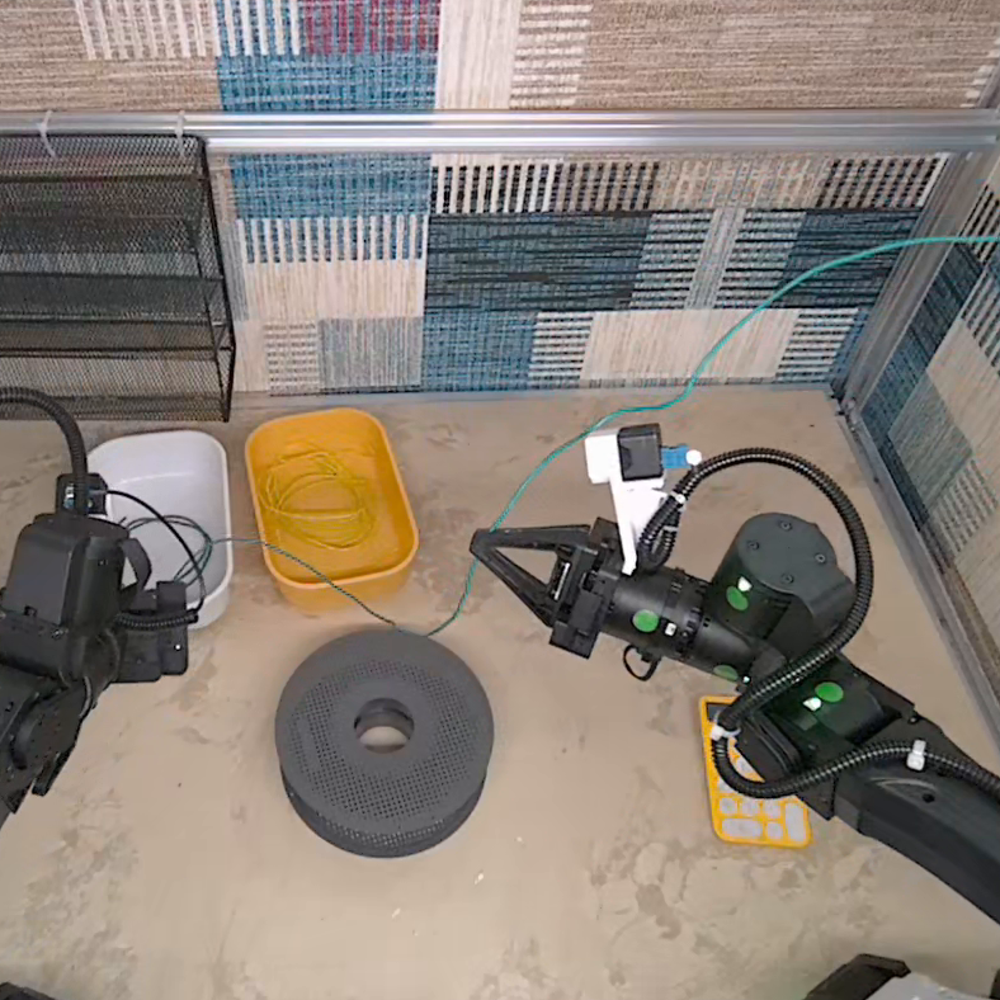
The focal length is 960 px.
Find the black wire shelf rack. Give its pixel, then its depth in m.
(48, 277), 1.130 m
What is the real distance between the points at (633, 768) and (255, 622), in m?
0.410
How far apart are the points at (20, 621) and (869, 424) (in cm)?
113.5
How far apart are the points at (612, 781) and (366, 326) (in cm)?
60.4
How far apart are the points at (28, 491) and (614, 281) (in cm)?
75.0
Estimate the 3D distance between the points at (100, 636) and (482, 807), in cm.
44.5
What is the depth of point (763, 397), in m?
1.271
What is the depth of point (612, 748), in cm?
93.3
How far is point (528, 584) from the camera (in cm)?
66.6
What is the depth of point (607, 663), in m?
1.003
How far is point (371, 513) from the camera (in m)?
1.100
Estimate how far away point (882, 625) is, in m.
1.031
